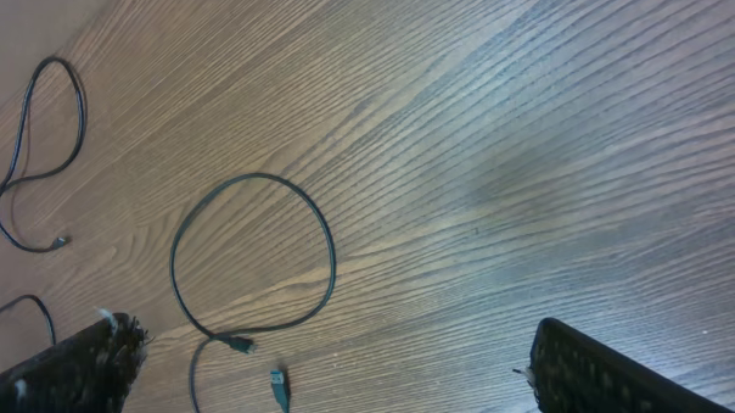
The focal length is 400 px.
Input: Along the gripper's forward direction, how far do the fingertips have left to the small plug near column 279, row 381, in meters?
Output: 0.212
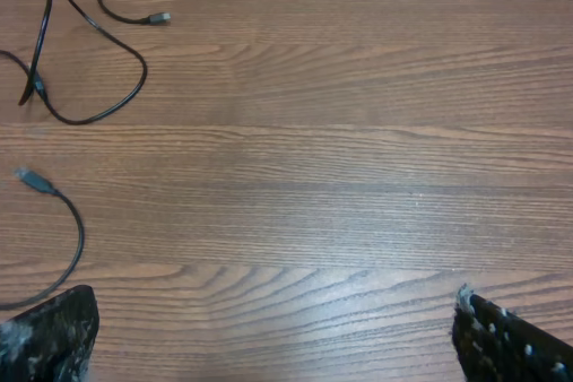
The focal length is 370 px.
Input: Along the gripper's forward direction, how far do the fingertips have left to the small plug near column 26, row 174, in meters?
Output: 0.291
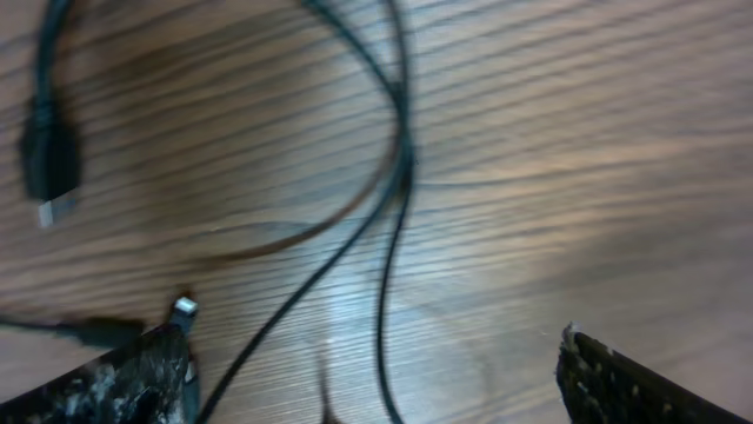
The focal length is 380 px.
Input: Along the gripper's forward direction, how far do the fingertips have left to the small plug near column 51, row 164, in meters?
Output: 0.058
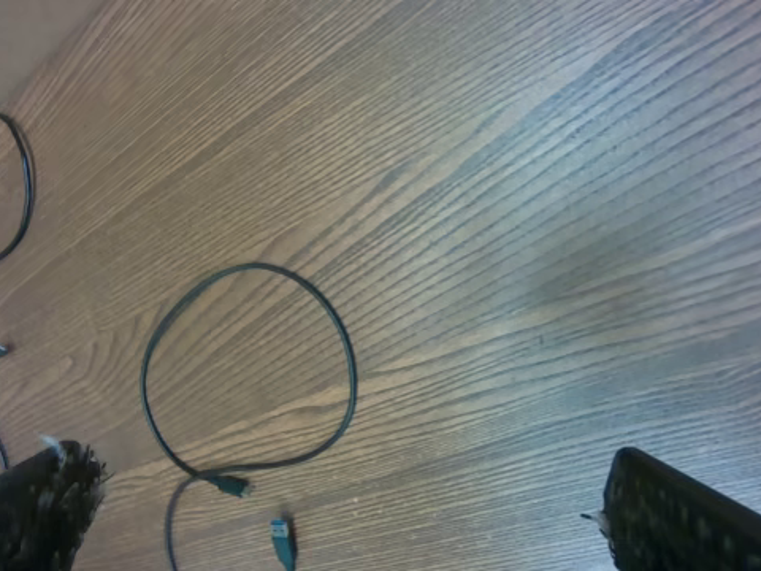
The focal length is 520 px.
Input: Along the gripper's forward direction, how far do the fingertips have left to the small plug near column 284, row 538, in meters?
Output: 0.209
